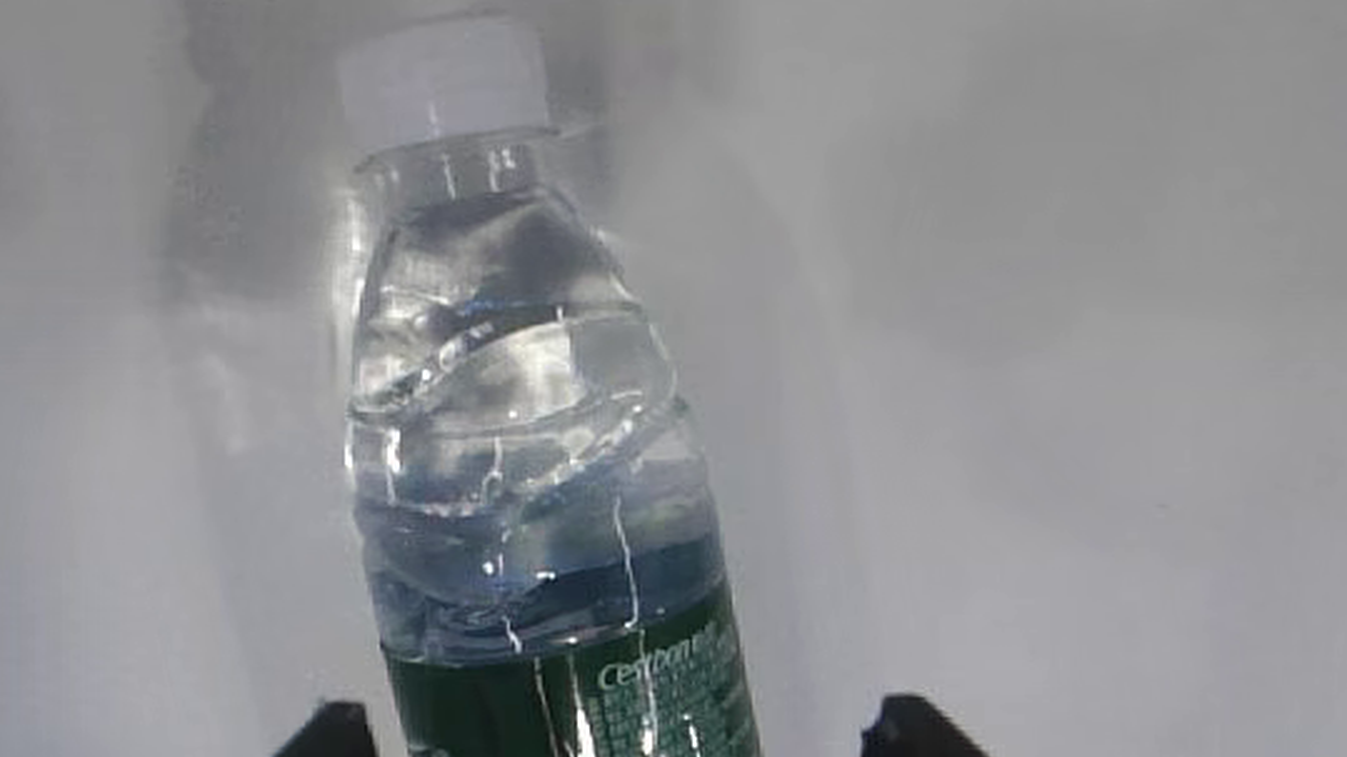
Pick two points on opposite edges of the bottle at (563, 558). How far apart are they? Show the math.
Real size: about 5.8 cm
Edge pixels: (372, 599), (719, 525)
Size in the image = sqrt((719 - 372)^2 + (599 - 525)^2) = 355 px
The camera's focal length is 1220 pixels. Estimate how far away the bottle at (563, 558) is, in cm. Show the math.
Depth = focal length * real size / size in the image = 1220 * 5.8 / 355 = 19.9 cm
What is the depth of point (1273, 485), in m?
0.27
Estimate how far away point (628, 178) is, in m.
0.23
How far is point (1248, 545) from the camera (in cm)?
27.5
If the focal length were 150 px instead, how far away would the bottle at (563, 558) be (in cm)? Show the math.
Depth = focal length * real size / size in the image = 150 * 5.8 / 355 = 2.5 cm
